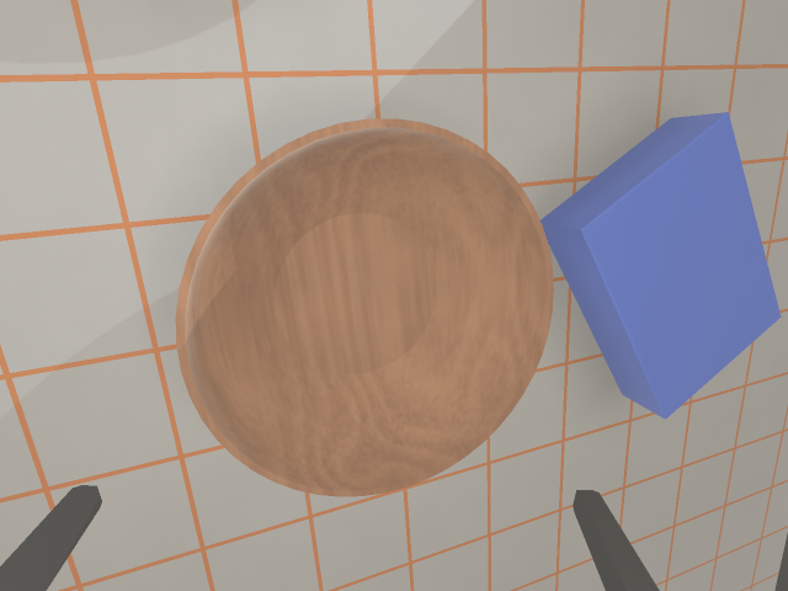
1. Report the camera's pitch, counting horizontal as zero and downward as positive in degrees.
65°
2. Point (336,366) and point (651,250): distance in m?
0.151 m
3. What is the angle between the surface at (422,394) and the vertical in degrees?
45°
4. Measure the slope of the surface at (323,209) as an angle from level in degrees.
37°
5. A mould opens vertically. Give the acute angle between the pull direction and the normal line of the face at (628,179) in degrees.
90°
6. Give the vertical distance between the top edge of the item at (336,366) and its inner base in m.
0.039 m
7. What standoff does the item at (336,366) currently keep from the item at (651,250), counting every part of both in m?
0.030 m
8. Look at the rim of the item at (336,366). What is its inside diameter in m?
0.129 m
